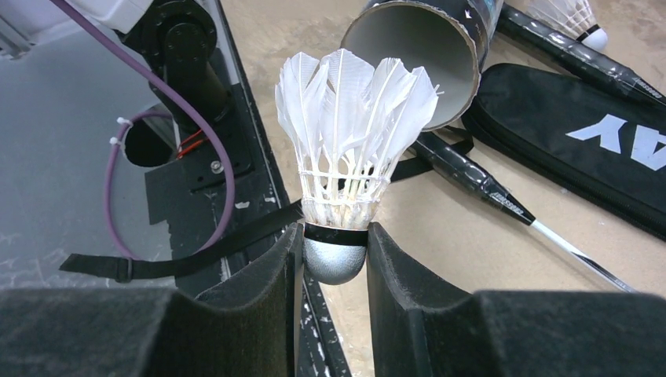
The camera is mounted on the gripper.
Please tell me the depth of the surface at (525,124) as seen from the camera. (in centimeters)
around 31.0 centimeters
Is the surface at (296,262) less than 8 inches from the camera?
yes
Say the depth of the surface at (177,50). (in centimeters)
around 28.2 centimeters
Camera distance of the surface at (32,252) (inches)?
around 13.6 inches
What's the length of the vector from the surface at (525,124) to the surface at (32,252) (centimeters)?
around 50.1 centimeters
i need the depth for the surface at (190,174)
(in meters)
around 0.352 meters
